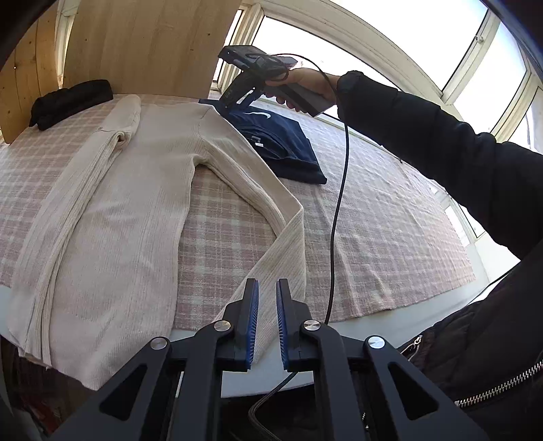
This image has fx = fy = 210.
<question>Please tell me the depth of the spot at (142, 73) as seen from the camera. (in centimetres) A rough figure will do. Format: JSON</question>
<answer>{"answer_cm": 37}</answer>
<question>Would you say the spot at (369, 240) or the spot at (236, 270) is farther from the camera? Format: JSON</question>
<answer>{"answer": "spot at (369, 240)"}</answer>
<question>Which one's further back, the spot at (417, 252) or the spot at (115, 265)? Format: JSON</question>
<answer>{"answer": "spot at (417, 252)"}</answer>
